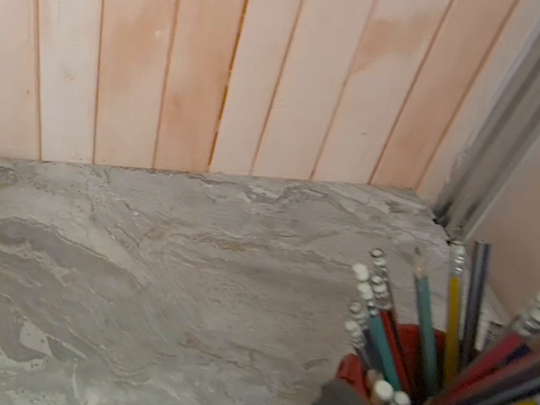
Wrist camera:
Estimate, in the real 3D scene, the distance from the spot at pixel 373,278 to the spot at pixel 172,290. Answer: Around 209 mm, point to point.
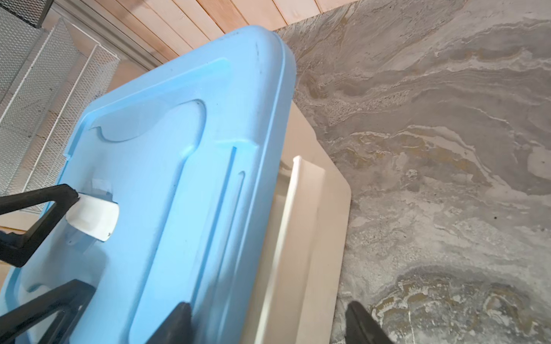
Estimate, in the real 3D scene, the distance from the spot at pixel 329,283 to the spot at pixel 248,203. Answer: Around 154 mm, point to point.
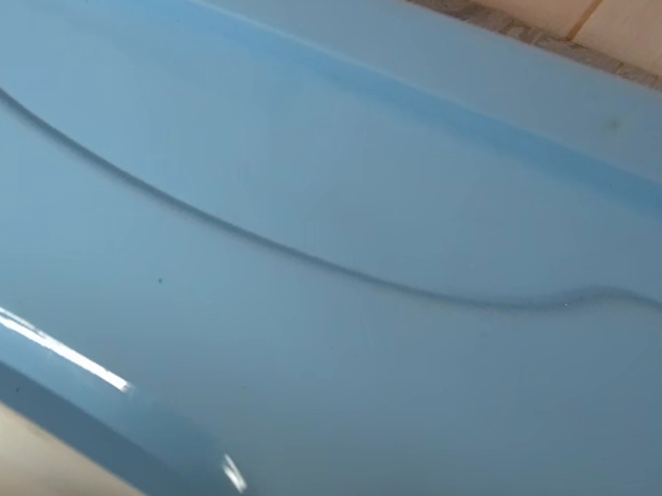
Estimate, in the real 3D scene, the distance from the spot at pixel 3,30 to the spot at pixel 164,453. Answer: Around 91 mm, point to point.
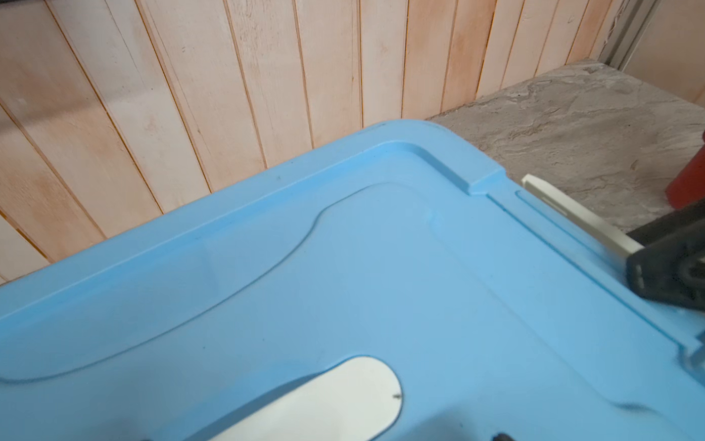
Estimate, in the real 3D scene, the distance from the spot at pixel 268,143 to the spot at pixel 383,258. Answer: Around 335 mm, point to point.
